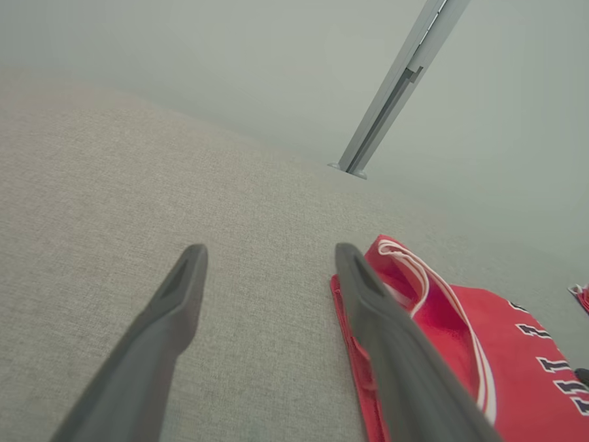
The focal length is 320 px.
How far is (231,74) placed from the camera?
0.636 m

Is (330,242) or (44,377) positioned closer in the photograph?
(44,377)

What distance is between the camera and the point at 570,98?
68.1 cm

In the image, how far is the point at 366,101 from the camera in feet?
2.242

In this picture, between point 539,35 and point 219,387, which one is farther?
point 539,35

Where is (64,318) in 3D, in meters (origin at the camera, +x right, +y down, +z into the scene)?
(-0.131, 0.056, 0.176)

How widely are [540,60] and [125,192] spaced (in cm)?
79.2

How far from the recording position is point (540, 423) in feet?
0.697

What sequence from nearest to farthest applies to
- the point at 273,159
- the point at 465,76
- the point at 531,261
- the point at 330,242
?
the point at 330,242, the point at 273,159, the point at 531,261, the point at 465,76

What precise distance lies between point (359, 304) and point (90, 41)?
75.1 cm

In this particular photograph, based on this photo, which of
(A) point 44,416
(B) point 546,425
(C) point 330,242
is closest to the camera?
(A) point 44,416

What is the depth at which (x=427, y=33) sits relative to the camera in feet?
1.997

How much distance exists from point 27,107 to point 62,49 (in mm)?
415

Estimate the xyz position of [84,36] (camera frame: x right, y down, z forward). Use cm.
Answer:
(-40.9, -36.0, 57.8)

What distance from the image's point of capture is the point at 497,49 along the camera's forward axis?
2.054 feet

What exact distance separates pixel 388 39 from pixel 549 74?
13.56 inches

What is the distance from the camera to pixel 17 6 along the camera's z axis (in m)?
0.537

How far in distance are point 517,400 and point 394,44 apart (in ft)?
1.984

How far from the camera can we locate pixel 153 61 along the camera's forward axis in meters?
0.614

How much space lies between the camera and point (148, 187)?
0.902 ft

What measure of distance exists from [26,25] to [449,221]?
838 mm

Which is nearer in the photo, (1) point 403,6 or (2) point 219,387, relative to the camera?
(2) point 219,387

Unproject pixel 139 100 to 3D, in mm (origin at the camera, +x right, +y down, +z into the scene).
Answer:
(-208, -162, 412)
